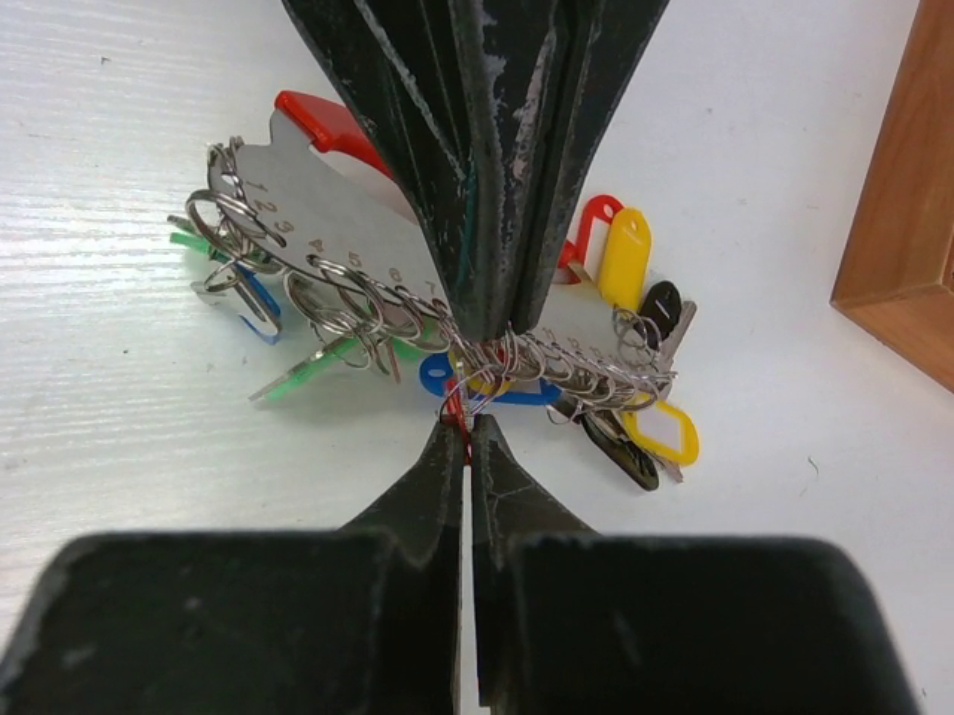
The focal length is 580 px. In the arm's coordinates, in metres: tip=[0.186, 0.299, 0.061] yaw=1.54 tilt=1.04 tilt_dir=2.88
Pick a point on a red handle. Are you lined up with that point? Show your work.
Red handle: at (322, 119)
Spot straight below the gripper: (414, 424)
Offset right in the image ≈ -0.038 m
Offset up in the image ≈ 0.082 m
Image right, in the arm's axes = (cos(yaw), sin(yaw)) = (cos(1.54), sin(1.54)) = (0.031, 1.000)
Image up, in the arm's axes = (-sin(yaw), cos(yaw)) = (-1.000, 0.031)
Move = offset right × image right + offset up × image up = -0.038 × (0.031, 1.000) + 0.082 × (-1.000, 0.031) = (-0.083, -0.035) m
New position = tip + move = (0.186, 0.299) + (-0.083, -0.035) = (0.103, 0.264) m
Distance to move = √((-0.083)² + (-0.035)²) = 0.090 m
Lined up (within 0.02 m)? 0.090 ≥ 0.02, so no
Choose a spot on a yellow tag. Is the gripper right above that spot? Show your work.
Yellow tag: at (623, 264)
Spot straight below the gripper: (414, 424)
Offset right in the image ≈ 0.080 m
Offset up in the image ≈ 0.062 m
Image right, in the arm's axes = (cos(yaw), sin(yaw)) = (cos(1.54), sin(1.54)) = (0.031, 1.000)
Image up, in the arm's axes = (-sin(yaw), cos(yaw)) = (-1.000, 0.031)
Move = offset right × image right + offset up × image up = 0.080 × (0.031, 1.000) + 0.062 × (-1.000, 0.031) = (-0.060, 0.082) m
New position = tip + move = (0.186, 0.299) + (-0.060, 0.082) = (0.126, 0.381) m
Distance to move = √((-0.060)² + 0.082²) = 0.102 m
Lined up (within 0.02 m)? 0.102 ≥ 0.02, so no
